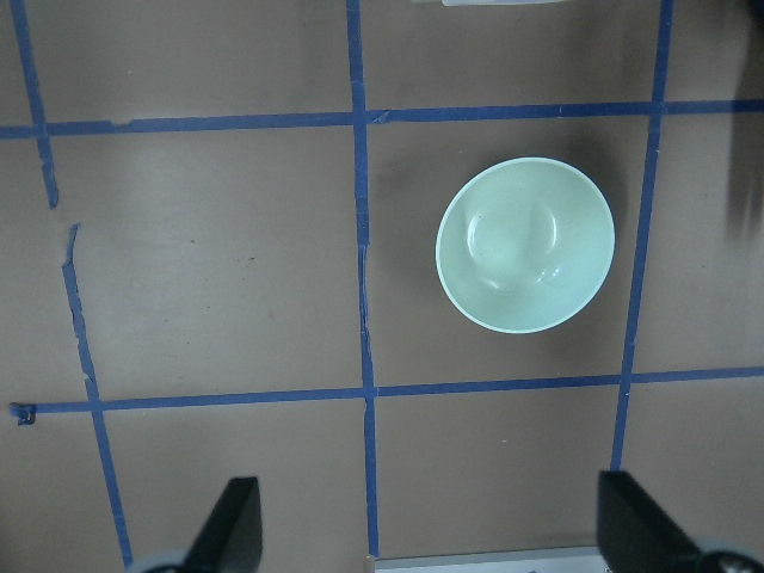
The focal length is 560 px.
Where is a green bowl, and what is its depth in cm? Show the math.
Location: (527, 233)
Opposite edges: (436, 245), (614, 245)
Size in pixels = 614 - 436 = 178 px
Actual size ≈ 13.5 cm
Distance = focal length × actual size / size in pixels = 560 × 13.5 / 178 = 42.5 cm
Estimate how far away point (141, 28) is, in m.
0.411
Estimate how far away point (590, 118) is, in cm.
44.6
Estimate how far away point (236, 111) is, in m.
0.432
